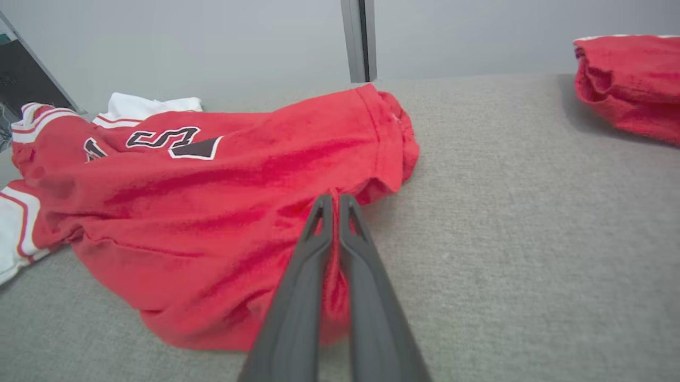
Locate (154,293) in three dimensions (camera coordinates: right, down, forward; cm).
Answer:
(-9.6, 5.6, 13.4)

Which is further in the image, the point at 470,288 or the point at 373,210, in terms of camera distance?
the point at 373,210

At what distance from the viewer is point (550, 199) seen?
0.154 m

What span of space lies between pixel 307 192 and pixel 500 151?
14.6 cm

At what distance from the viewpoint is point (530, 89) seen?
0.857 feet

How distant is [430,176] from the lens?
0.596 feet

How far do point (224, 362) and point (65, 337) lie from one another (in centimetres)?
10.6

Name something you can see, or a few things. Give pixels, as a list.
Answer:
- red hem (336, 219)

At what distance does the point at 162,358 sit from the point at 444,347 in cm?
13.5

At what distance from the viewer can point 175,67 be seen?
69.5 cm

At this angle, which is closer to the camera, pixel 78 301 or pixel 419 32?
pixel 78 301

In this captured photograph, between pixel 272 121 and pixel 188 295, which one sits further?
pixel 272 121

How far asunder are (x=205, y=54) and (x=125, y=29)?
0.220 m

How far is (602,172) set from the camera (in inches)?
6.44

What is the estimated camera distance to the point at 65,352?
0.135m

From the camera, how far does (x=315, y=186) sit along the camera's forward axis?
157 mm

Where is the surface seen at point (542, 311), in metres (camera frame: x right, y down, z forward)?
(0.092, 0.056, 0.114)

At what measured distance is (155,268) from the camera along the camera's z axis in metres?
0.141
